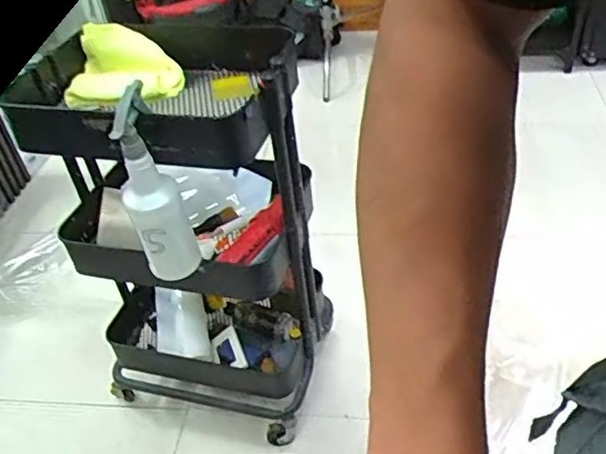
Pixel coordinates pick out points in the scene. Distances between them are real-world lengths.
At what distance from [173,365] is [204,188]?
37.2cm

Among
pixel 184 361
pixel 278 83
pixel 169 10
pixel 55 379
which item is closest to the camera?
pixel 278 83

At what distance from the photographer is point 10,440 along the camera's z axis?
1.30m

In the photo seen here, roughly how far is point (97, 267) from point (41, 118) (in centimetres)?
29.7

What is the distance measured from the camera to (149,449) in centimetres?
134.9

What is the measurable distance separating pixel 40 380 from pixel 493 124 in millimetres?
1476

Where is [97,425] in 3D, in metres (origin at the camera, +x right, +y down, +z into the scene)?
(-0.449, 0.434, 1.338)

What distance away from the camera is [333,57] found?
230.3cm

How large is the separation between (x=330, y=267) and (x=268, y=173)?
0.66 metres

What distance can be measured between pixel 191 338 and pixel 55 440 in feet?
1.31

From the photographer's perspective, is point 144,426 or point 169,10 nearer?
point 144,426

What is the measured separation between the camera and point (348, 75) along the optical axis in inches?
92.85

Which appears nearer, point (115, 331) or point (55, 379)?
point (115, 331)

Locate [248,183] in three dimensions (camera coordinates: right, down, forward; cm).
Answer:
(-10.9, -8.7, 122.8)

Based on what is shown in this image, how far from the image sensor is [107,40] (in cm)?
107.5

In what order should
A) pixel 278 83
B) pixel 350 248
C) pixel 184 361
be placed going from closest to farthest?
pixel 278 83 → pixel 184 361 → pixel 350 248

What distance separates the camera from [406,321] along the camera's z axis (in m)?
0.29

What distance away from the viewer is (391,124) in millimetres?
307

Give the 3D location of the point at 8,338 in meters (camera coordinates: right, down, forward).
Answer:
(-0.761, 0.288, 1.581)

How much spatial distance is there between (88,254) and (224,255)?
23.9cm

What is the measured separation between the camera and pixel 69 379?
152.0 cm

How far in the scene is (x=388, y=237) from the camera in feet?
0.97

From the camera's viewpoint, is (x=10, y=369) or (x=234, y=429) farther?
(x=10, y=369)
